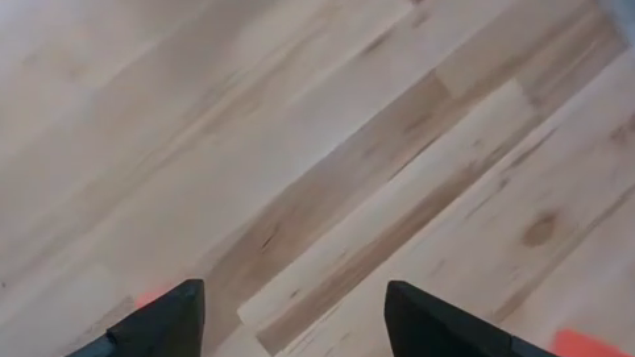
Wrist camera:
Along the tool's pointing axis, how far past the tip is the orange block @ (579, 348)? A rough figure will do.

~0.18 m

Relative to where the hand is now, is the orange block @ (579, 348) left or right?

right

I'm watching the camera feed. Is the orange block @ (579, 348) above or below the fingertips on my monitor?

below

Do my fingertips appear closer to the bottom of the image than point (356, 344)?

no

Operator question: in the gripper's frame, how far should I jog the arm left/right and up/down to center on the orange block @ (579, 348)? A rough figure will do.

right 0.23 m; down 0.14 m

